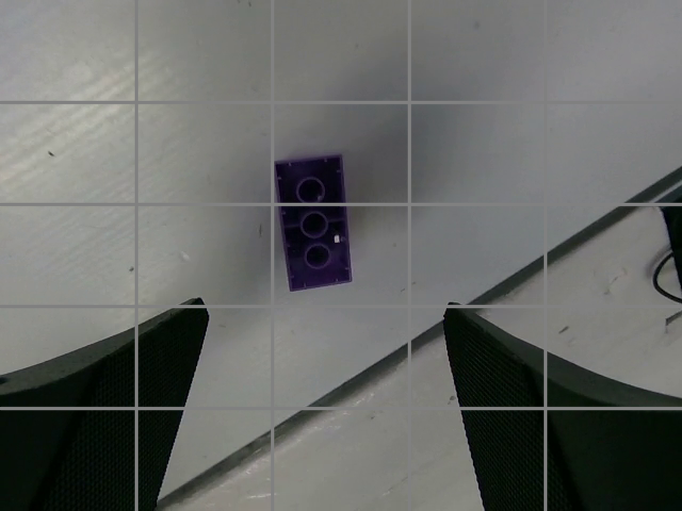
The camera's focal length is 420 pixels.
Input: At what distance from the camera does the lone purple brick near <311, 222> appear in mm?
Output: 187 mm.
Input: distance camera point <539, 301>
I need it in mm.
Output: 245 mm.
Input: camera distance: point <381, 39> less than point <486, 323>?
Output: No.
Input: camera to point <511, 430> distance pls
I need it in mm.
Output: 91 mm.
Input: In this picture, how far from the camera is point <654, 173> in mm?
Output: 237 mm.
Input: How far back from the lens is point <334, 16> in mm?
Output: 180 mm.
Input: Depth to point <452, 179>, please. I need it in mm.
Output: 217 mm.
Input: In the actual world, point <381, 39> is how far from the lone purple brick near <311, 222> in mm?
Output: 89 mm.
